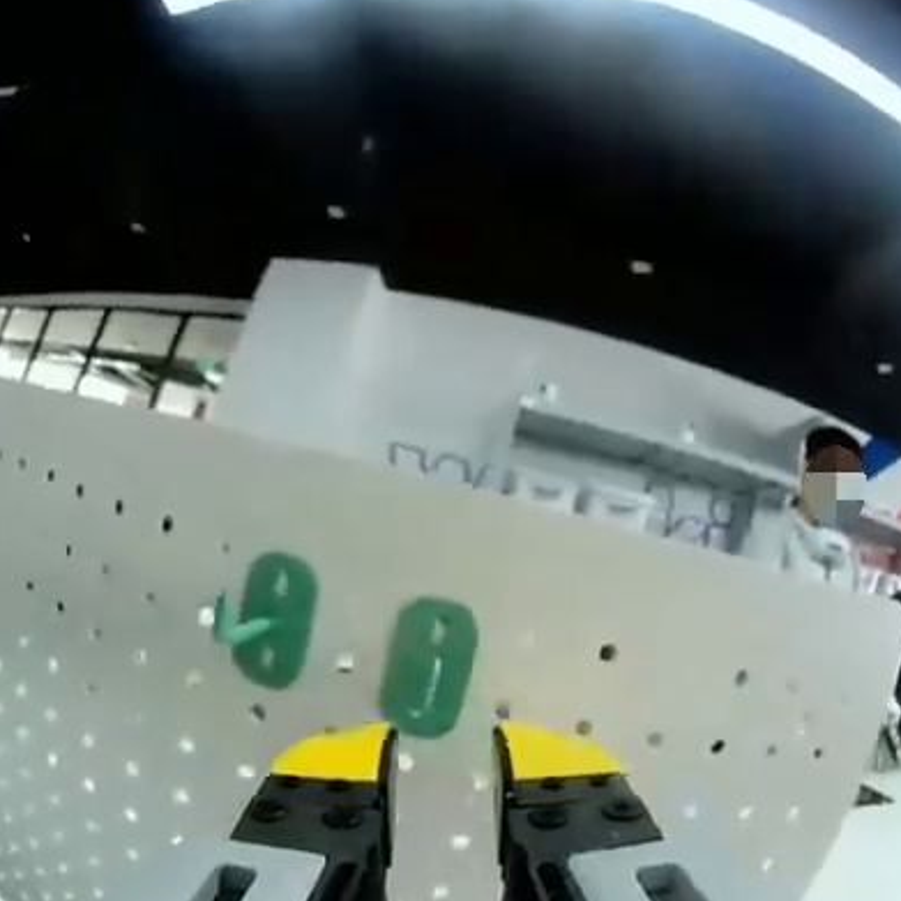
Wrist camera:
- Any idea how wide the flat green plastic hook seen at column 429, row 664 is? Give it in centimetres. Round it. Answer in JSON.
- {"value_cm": 3}
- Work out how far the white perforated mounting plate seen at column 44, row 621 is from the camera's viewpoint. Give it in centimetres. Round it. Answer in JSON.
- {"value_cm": 16}
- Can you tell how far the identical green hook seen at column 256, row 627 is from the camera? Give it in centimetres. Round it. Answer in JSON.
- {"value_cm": 15}
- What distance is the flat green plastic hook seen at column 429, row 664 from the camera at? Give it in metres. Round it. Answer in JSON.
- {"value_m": 0.14}
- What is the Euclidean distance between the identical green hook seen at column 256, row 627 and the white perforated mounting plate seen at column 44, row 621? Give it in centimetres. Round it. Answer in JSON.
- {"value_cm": 12}
